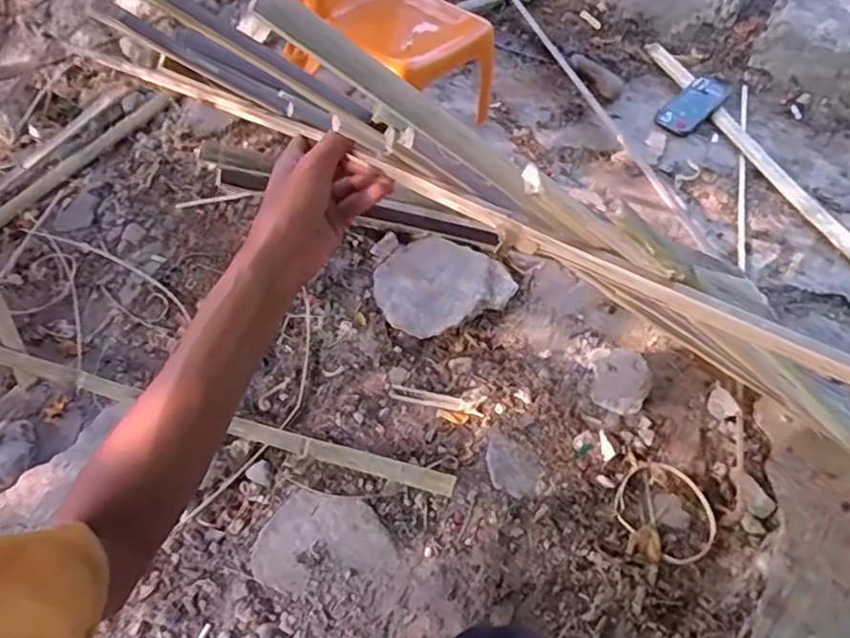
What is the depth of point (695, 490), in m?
0.863
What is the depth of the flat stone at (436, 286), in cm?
107.6
